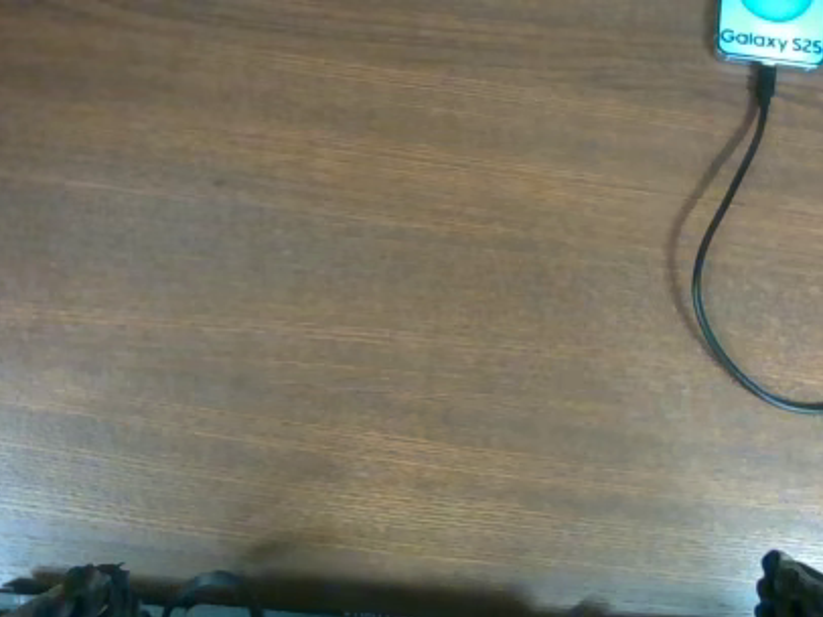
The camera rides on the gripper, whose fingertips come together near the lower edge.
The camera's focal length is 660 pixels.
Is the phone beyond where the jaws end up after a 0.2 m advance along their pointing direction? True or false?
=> True
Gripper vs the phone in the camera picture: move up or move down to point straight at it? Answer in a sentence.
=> It has to go up to point at the phone.
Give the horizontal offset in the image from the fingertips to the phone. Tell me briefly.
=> Maybe 0.194 m right.
